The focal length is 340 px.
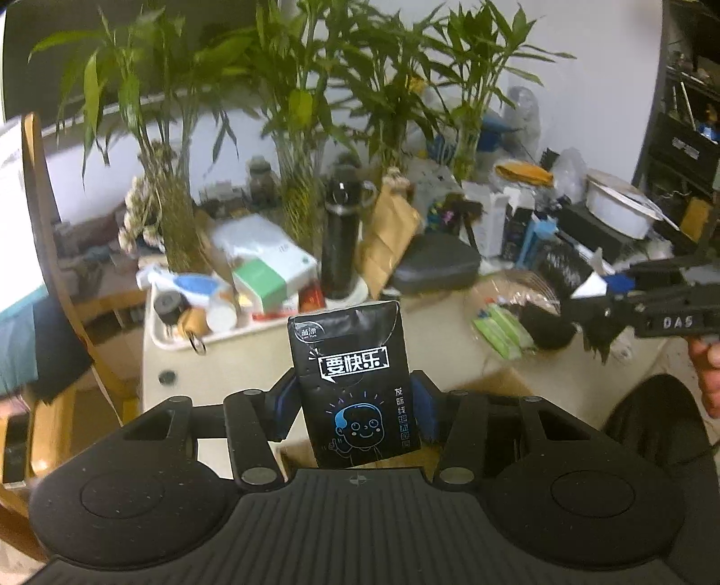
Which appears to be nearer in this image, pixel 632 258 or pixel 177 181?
pixel 177 181

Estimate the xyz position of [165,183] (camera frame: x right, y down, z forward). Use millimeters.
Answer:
(-349, -213, 513)

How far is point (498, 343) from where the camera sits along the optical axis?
55.8 cm

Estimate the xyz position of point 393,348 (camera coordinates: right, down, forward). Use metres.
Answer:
(0.015, 0.020, 0.136)

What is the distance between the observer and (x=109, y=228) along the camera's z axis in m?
0.847

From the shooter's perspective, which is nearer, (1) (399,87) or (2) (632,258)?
(1) (399,87)

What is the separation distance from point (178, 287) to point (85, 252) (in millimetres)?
603

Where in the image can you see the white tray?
(181, 344)

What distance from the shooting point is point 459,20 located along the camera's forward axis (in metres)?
0.547

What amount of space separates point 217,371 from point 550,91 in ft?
5.315

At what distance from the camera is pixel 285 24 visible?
42.0cm

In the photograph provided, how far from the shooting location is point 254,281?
1.802 feet

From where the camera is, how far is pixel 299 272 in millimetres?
578

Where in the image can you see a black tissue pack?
[356,383]

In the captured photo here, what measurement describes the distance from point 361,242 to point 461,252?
21.6cm

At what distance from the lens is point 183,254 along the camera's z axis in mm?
606

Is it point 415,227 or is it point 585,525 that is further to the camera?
point 415,227

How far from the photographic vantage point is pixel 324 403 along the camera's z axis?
13.1 centimetres

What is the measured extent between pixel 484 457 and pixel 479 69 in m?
0.870
